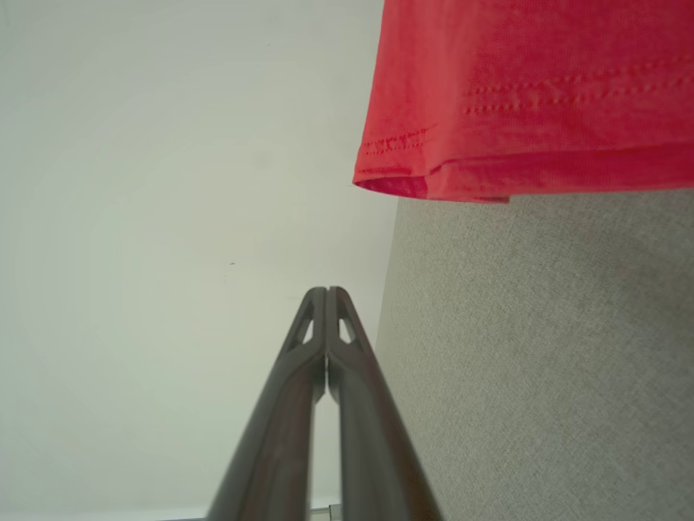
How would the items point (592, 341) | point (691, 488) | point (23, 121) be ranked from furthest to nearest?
point (23, 121) > point (592, 341) > point (691, 488)

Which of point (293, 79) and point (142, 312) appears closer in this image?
point (293, 79)

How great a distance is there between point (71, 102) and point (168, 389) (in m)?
0.521

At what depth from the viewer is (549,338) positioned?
17.3cm

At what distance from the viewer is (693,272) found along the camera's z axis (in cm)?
11.2

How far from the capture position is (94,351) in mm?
636

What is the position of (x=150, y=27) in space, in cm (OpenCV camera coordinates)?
(-25.5, -30.2, 44.3)

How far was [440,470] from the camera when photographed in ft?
0.958

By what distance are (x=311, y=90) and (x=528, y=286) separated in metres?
0.430

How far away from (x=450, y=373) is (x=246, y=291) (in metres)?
0.438

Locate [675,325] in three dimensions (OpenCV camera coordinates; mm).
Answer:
(111, 22, 118)

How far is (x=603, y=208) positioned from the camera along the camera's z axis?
5.66 inches

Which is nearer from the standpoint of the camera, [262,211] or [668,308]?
[668,308]

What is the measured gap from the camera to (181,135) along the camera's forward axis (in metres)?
0.511

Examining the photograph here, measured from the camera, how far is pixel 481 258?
233 mm

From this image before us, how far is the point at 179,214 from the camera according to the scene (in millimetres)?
566

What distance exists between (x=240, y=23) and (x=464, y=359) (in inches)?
19.04

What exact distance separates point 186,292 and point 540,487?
566 mm

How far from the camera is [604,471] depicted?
0.145 metres

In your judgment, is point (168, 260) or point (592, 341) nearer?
point (592, 341)

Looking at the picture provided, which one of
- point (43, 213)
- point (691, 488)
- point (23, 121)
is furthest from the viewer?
point (43, 213)

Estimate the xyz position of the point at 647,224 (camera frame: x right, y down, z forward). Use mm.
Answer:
(108, -13, 126)

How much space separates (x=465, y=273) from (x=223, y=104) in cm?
42.7
